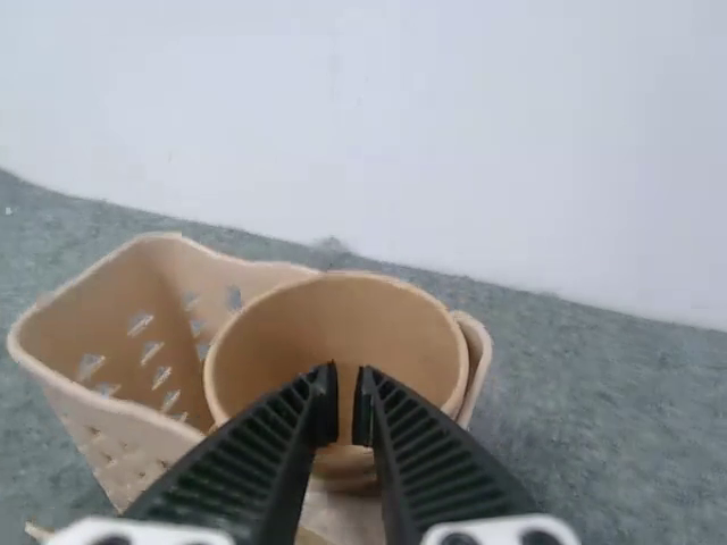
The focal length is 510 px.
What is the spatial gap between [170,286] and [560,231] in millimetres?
308

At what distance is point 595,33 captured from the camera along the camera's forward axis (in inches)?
12.97

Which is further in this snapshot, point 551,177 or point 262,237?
point 262,237

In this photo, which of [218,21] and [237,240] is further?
[237,240]

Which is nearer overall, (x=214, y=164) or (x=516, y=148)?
(x=516, y=148)

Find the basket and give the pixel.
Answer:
(92, 363)

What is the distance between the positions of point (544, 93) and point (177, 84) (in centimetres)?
30.9

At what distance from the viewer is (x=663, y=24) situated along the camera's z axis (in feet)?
1.034

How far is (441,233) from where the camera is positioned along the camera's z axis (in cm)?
46.1

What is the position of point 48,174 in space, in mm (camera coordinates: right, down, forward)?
(-364, -108, 607)

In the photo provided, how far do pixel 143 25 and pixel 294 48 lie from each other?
0.138m

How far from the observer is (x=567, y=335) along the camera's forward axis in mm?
387

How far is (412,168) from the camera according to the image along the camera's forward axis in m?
0.433

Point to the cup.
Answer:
(342, 324)

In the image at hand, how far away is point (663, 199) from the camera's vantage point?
0.377m

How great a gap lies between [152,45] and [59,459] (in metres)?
0.336

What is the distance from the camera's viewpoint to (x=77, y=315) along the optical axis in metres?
0.220

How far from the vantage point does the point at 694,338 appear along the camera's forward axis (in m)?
0.379

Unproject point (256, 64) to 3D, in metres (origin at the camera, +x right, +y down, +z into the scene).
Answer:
(-0.084, -0.165, 0.422)
